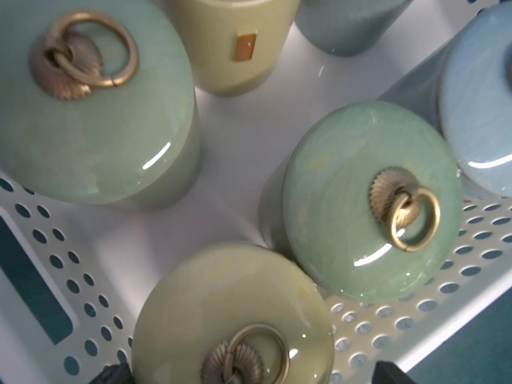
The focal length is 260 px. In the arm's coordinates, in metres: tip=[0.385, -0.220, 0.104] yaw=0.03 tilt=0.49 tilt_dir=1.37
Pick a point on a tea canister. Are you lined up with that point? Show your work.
Tea canister: pixel (78, 90)
Going straight down, the gripper lands at: (254, 368)
Error right in the image ≈ -0.057 m
Error up in the image ≈ 0.090 m
Image right, in the arm's axes = (cos(yaw), sin(yaw)) = (cos(0.03), sin(0.03)) = (1.000, 0.030)
Image up, in the arm's axes = (-sin(yaw), cos(yaw)) = (-0.030, 1.000)
Move = error right · image right + error up · image up = -0.057 · (1.000, 0.030) + 0.090 · (-0.030, 1.000) = (-0.060, 0.088) m
Target = tip + move = (0.385, -0.220) + (-0.060, 0.088) = (0.325, -0.132) m
Length of the move = √((-0.060)² + 0.088²) = 0.107 m
Lined up (within 0.02 m)? 0.107 ≥ 0.02, so no
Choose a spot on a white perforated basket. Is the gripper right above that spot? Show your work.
White perforated basket: pixel (127, 247)
Going straight down, the gripper lands at: (254, 368)
Error right in the image ≈ -0.075 m
Error up in the image ≈ 0.036 m
Image right, in the arm's axes = (cos(yaw), sin(yaw)) = (cos(0.03), sin(0.03)) = (1.000, 0.030)
Image up, in the arm's axes = (-sin(yaw), cos(yaw)) = (-0.030, 1.000)
Move = error right · image right + error up · image up = -0.075 · (1.000, 0.030) + 0.036 · (-0.030, 1.000) = (-0.076, 0.034) m
Target = tip + move = (0.385, -0.220) + (-0.076, 0.034) = (0.309, -0.186) m
Length of the move = √((-0.076)² + 0.034²) = 0.083 m
Lined up (within 0.02 m)? 0.083 ≥ 0.02, so no
